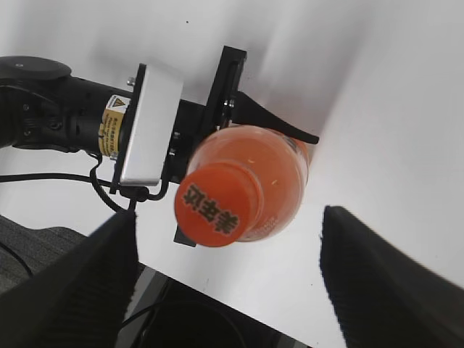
Along the approach direction, how far must the gripper still advance to reach the bottle seen at (241,191)?
about 0.012 meters
Along the approach direction, how far must the gripper still advance to reach the label seen at (117,105)?
about 0.170 meters
Along the approach direction, how far must the gripper still advance to reach the orange cap seen at (218,197)?
about 0.011 meters
In which lateral direction, left or right, does the label seen at (117,105) sit relative to the gripper?
left
